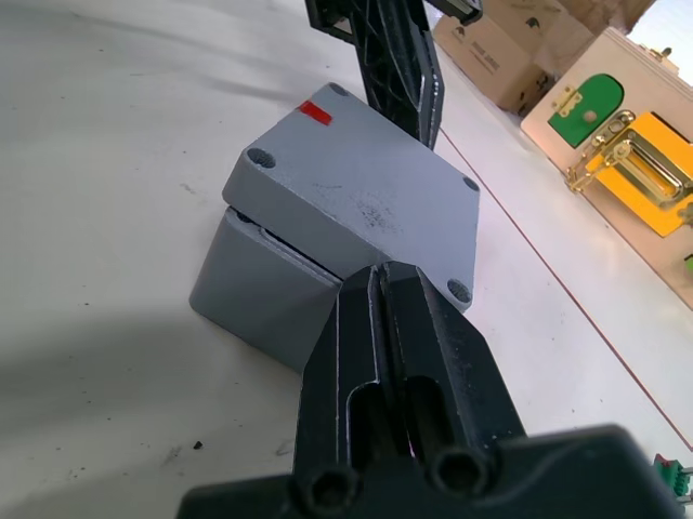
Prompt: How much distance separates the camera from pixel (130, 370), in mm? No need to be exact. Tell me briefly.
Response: Depth: 108 mm.

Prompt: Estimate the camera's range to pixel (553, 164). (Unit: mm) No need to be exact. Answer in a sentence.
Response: Pixel (553, 164) sits about 409 mm away.

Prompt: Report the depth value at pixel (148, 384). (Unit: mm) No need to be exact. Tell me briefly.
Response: Roughly 108 mm from the viewpoint.

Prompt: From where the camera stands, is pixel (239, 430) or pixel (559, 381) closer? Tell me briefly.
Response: Closer: pixel (239, 430)

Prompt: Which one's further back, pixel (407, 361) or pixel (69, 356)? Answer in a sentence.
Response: Pixel (69, 356) is the farther one.

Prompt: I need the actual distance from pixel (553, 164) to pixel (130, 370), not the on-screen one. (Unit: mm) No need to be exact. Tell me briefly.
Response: Roughly 410 mm.

